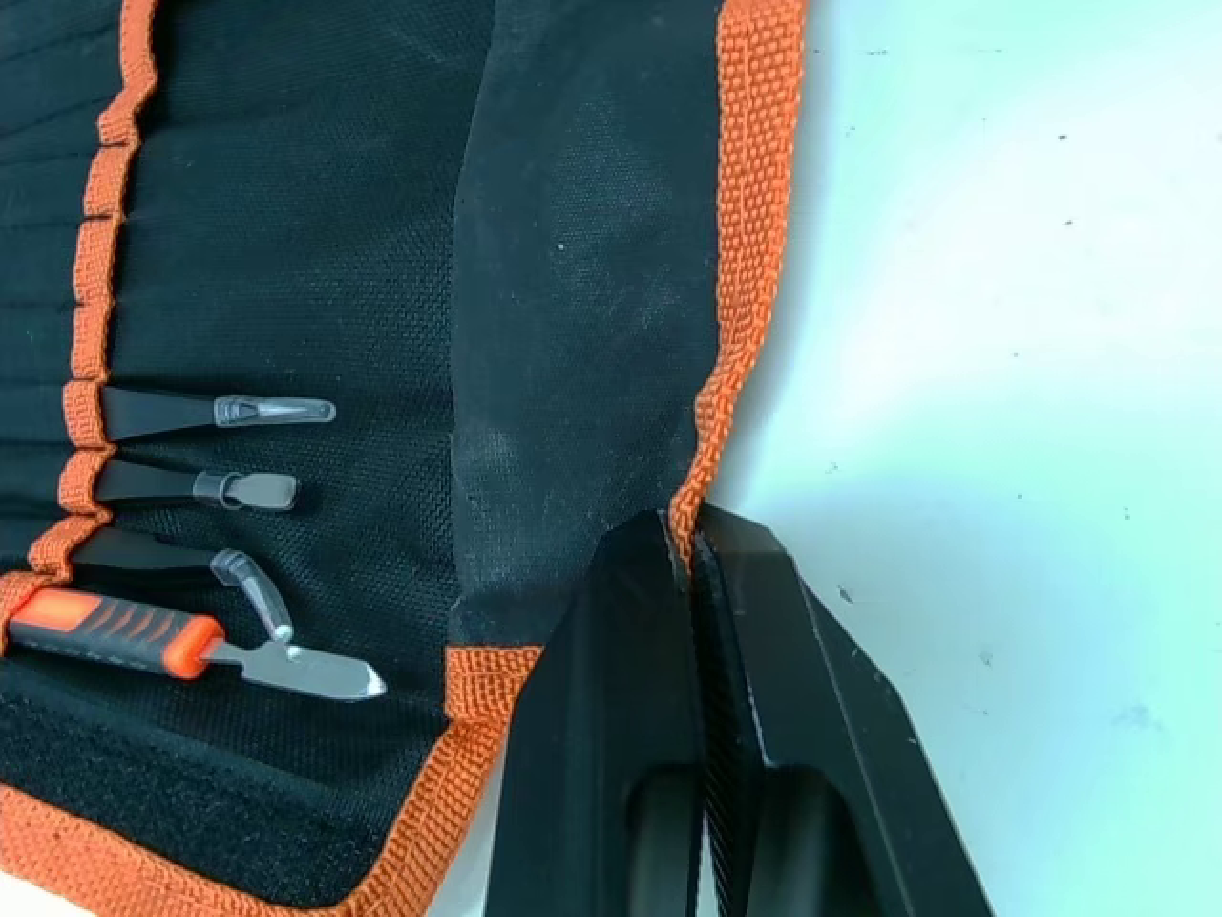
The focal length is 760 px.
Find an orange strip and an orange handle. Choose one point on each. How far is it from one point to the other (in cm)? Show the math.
Orange strip: pixel (757, 29), depth: about 9.7 cm
Orange handle: pixel (134, 635), depth: about 12.9 cm
Gap across the image: about 13.3 cm
Depth gap = 12.9 - 9.7 = 3.2 cm
Straight-line distance = sqrt(gap across the image^2 + depth gap^2) = sqrt(13.3^2 + 3.2^2) = 13.7 cm
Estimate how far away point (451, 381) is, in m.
0.12
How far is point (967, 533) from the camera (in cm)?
9.5
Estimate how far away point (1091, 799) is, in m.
0.09
